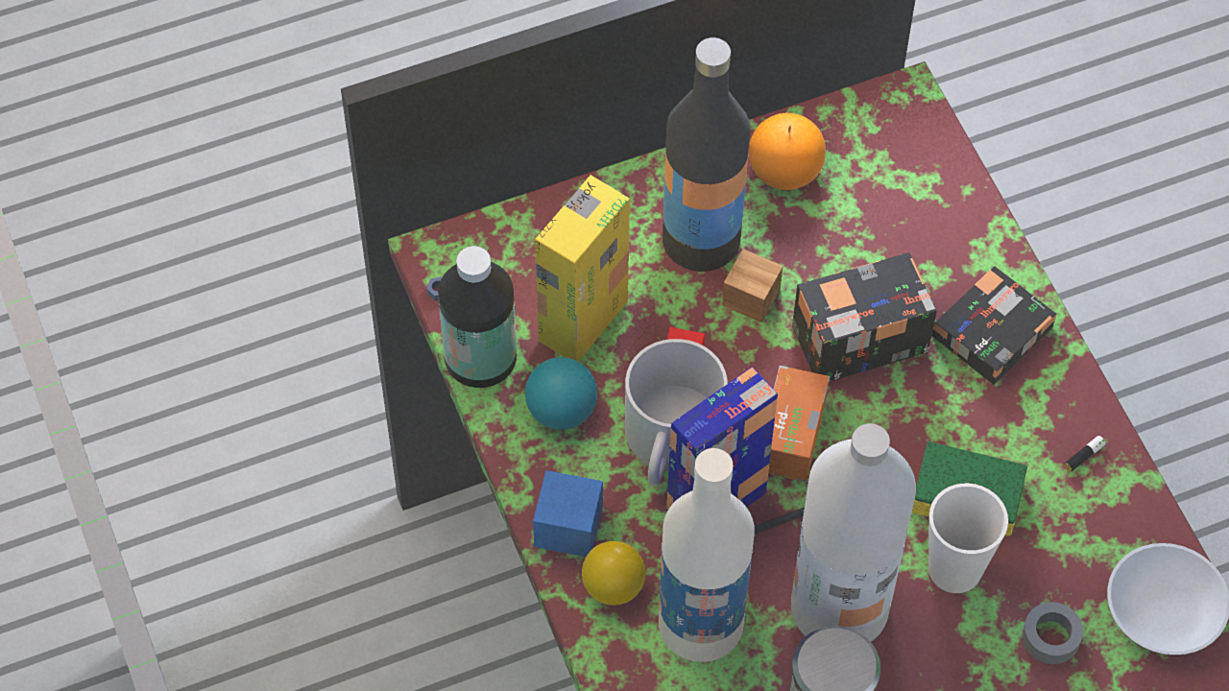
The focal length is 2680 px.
How far does the camera sit from the bowl seen at (1168, 599)? (Unit: m)
=> about 2.40 metres
How far does the mug seen at (665, 395) sit from the bowl seen at (1168, 599)? (Unit: m)
=> about 0.49 metres
Would you say point (460, 461) or the block seen at (567, 513) is farther from the camera?
=> point (460, 461)
How much distance separates the camera from the mug seen at (665, 395)? (Unit: m)
=> about 2.50 metres
